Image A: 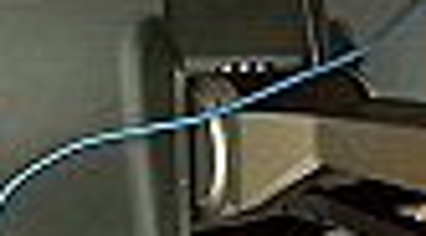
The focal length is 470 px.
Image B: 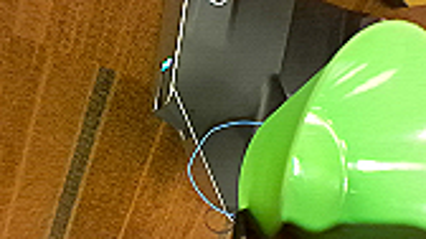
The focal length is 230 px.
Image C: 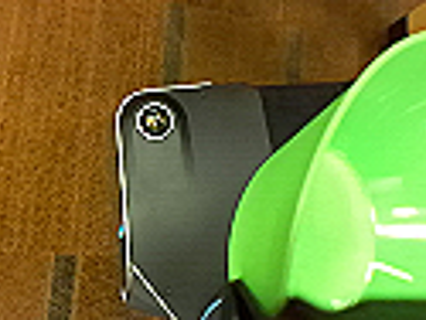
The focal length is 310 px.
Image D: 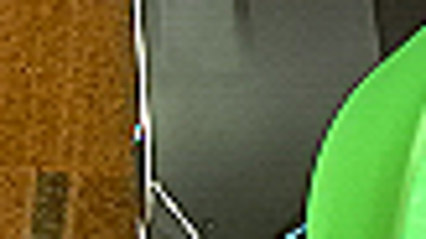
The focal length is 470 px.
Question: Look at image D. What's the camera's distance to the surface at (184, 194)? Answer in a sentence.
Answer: The surface at (184, 194) lies at roughly 42.4 centimetres from the camera.

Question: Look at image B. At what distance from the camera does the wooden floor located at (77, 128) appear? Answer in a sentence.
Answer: The wooden floor located at (77, 128) sits 70.9 centimetres from the camera.

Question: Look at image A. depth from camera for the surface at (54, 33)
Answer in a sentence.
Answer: From where the picture was taken, the surface at (54, 33) is about 41.4 centimetres away.

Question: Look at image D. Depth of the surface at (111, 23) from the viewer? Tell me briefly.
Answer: The surface at (111, 23) sits 70.7 centimetres from the camera.

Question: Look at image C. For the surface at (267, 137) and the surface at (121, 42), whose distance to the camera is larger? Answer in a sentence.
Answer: Out of the surface at (267, 137) and the surface at (121, 42), the one further from the camera is the surface at (121, 42).

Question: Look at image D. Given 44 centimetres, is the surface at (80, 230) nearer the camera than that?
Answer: No.

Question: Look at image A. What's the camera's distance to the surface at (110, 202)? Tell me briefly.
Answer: The surface at (110, 202) is at a depth of 41.8 centimetres.

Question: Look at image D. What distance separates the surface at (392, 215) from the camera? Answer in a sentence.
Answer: From the lens, the surface at (392, 215) is about 9.5 centimetres away.

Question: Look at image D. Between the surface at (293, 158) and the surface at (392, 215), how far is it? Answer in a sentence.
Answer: Taking depth into account, the surface at (392, 215) and the surface at (293, 158) are 34.6 centimetres apart.

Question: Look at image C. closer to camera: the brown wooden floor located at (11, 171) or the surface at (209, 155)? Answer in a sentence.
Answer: Of the brown wooden floor located at (11, 171) and the surface at (209, 155), the lower depth value goes to the surface at (209, 155).

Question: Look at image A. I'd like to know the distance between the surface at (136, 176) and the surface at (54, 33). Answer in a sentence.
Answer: Measured in 3D, the distance from the surface at (136, 176) to the surface at (54, 33) is 14.3 centimetres.

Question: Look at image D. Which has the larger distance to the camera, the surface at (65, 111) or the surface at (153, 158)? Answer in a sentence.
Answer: Of the surface at (65, 111) and the surface at (153, 158), the camera is farther from the surface at (65, 111).

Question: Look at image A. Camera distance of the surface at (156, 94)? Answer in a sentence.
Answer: From where the picture was taken, the surface at (156, 94) is about 41.5 centimetres away.

